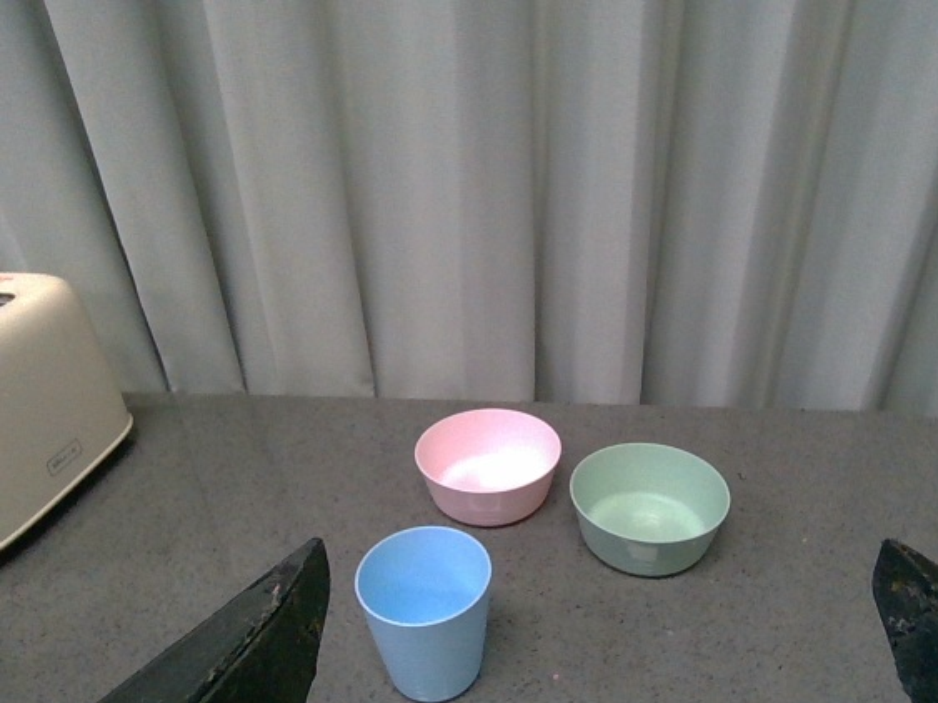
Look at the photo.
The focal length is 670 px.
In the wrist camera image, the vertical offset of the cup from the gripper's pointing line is 0.231 metres down.
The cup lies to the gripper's left.
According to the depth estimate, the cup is 0.415 metres from the camera.
